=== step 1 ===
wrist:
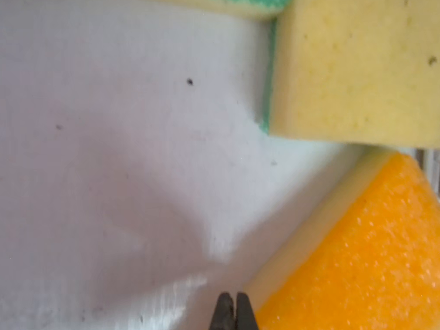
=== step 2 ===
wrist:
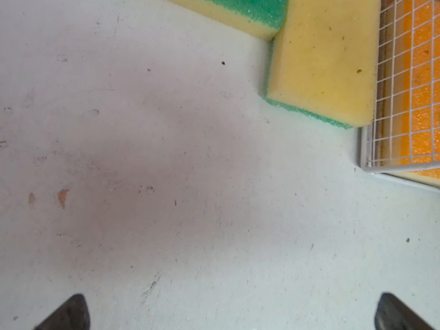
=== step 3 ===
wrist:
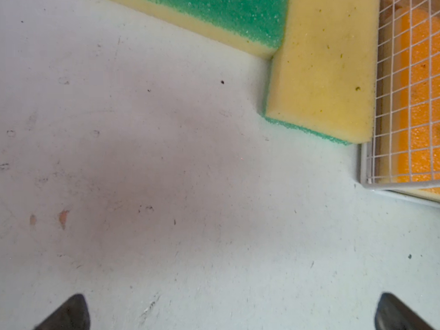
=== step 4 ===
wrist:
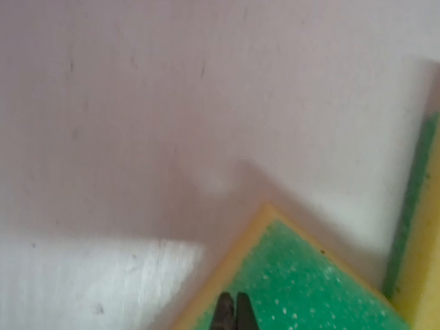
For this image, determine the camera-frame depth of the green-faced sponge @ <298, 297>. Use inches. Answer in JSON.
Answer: {"result_in": 4.2}
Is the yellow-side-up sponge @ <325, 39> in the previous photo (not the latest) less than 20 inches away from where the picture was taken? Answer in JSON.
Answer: {"result": true}
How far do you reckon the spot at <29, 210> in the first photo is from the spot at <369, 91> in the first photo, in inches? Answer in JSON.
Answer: {"result_in": 4.5}
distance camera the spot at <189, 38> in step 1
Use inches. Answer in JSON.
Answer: {"result_in": 3.9}
